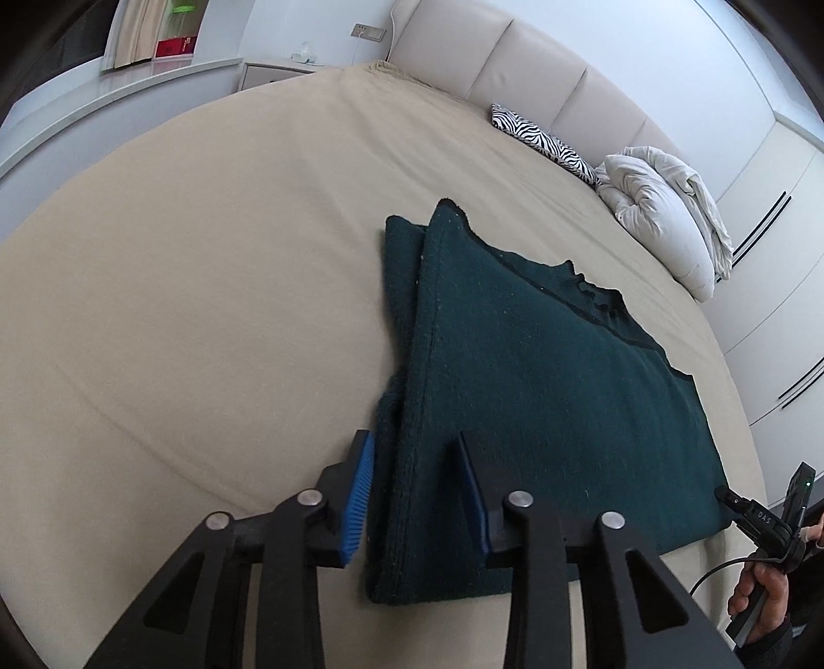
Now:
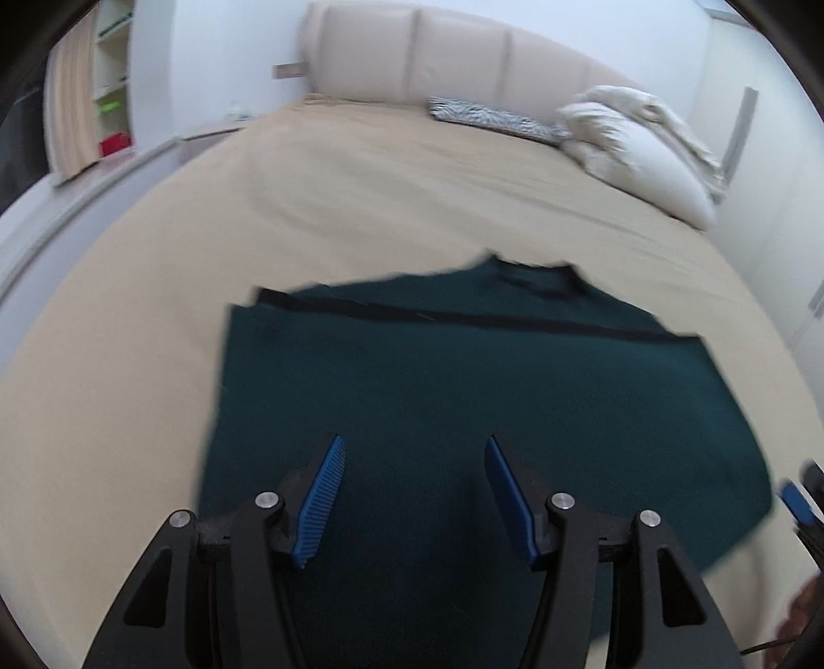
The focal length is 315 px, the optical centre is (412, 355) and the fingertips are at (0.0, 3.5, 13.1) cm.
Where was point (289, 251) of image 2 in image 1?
[417, 197]
